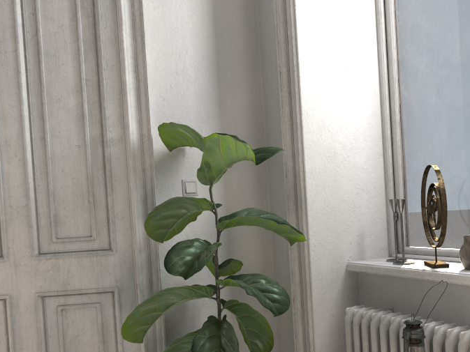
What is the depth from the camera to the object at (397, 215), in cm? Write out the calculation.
Edges: (397, 198), (397, 263)
Physical size across the line of sight ≈ 30.3 cm
Size in the image = 263 - 198 = 65 px
Focal length ≈ 620 px
Distance from the camera = focal length × physical size / size in the image = 620 × 30.3 / 65 = 289.0 cm
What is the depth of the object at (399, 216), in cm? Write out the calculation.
Edges: (397, 198), (402, 264)
Physical size across the line of sight ≈ 29.5 cm
Size in the image = √((402 - 397)² + (264 - 198)²) = 66 px
Distance from the camera = focal length × physical size / size in the image = 620 × 29.5 / 66 = 277.1 cm
